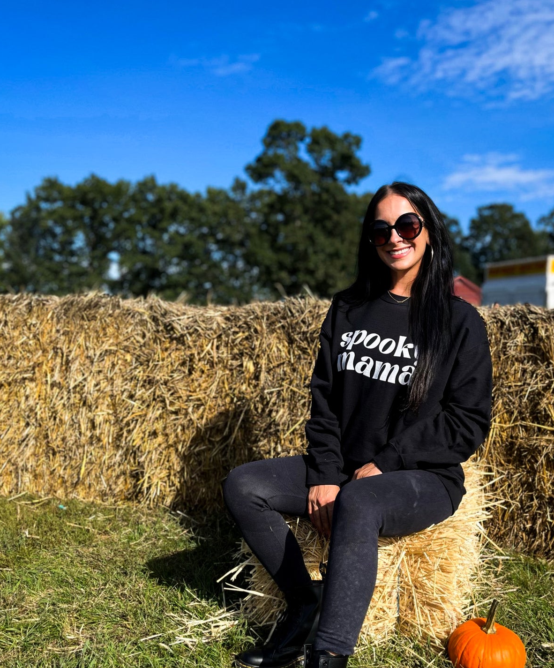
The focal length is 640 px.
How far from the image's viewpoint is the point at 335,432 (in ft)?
9.24

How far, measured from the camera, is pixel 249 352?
14.9ft

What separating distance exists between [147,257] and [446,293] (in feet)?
128

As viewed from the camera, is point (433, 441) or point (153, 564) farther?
point (153, 564)

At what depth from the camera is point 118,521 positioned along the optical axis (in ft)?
14.6

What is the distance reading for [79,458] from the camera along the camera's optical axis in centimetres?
508

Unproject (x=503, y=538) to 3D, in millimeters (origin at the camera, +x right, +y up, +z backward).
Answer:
(1469, -1327, -4026)

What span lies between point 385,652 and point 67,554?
78.3 inches

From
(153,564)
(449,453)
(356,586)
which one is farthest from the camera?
(153,564)

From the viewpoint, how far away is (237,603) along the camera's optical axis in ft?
10.1

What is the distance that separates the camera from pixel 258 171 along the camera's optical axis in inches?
1494

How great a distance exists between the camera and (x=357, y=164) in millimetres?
38234

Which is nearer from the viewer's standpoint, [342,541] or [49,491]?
[342,541]

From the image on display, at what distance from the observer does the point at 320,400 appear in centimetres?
290

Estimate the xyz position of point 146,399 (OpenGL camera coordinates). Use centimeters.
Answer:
(-100, -50, -489)

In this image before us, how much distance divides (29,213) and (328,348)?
4459 cm

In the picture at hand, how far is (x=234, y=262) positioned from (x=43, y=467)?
36.7 m

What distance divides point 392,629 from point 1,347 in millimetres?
4006

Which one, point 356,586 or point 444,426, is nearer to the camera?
point 356,586

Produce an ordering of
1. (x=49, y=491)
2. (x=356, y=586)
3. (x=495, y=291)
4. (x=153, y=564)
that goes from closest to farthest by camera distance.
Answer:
(x=356, y=586), (x=153, y=564), (x=49, y=491), (x=495, y=291)

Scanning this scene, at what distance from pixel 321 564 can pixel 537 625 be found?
113 centimetres

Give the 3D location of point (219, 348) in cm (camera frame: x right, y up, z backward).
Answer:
(-42, -11, -467)

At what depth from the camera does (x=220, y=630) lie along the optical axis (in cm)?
284
